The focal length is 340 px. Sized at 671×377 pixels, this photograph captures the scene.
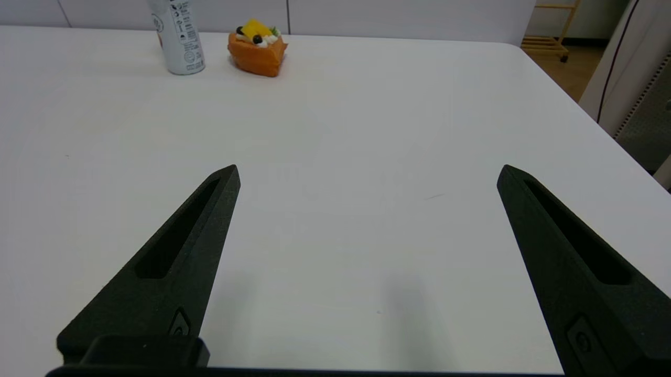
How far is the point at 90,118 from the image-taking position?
359 mm

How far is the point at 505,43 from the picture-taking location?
2.013 ft

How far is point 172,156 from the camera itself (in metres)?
0.304

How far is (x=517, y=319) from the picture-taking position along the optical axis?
0.603 ft

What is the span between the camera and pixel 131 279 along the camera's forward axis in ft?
0.252

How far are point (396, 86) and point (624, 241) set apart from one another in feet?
0.966

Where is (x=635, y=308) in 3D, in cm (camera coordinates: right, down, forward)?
(6.4, 2.5, 7.2)

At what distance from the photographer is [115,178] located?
276 mm

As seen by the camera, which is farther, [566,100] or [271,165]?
[566,100]

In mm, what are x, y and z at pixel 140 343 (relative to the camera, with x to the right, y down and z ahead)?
(-36, 28, 61)

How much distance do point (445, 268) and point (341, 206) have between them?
86mm

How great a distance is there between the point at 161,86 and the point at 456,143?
365 millimetres

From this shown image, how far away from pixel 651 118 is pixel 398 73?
4.913 feet

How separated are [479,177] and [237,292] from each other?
0.694 ft

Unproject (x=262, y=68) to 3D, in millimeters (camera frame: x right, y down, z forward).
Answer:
(-98, -163, 449)

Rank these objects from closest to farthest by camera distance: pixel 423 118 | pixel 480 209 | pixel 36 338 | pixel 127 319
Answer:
pixel 127 319 → pixel 36 338 → pixel 480 209 → pixel 423 118

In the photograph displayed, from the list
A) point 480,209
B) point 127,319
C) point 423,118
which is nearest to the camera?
point 127,319

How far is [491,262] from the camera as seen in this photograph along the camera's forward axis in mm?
214

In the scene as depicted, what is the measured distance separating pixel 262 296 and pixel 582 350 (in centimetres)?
15.3

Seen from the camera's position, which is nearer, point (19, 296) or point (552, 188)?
point (19, 296)

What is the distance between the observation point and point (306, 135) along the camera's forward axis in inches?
13.25

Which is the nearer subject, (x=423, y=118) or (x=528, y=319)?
(x=528, y=319)

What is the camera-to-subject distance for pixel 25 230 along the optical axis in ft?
0.753
